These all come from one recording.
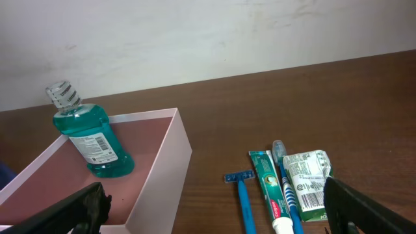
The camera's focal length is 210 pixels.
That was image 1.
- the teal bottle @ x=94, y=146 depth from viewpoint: 31.7 cm
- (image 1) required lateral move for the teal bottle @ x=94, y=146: Left
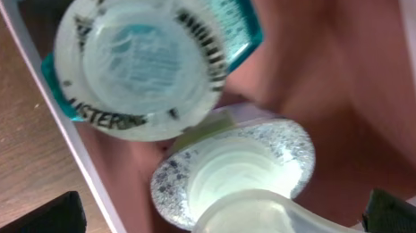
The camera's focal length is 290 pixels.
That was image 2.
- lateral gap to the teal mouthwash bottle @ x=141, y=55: Left: 1.4 cm
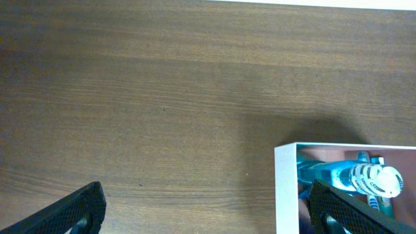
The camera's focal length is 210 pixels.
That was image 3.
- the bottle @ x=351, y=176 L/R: Right
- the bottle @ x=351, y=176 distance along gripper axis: 11.2 cm
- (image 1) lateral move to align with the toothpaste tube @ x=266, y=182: Right: 7.7 cm
